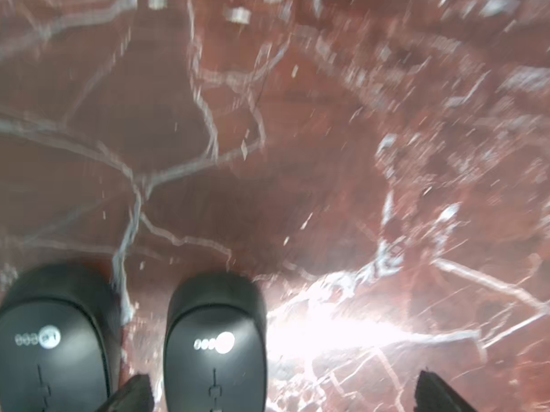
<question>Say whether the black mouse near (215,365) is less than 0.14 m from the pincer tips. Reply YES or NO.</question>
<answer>YES</answer>
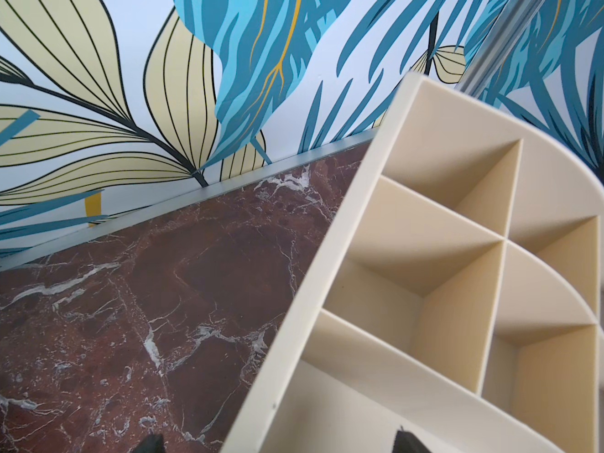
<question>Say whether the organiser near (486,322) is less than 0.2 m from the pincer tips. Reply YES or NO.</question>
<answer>YES</answer>
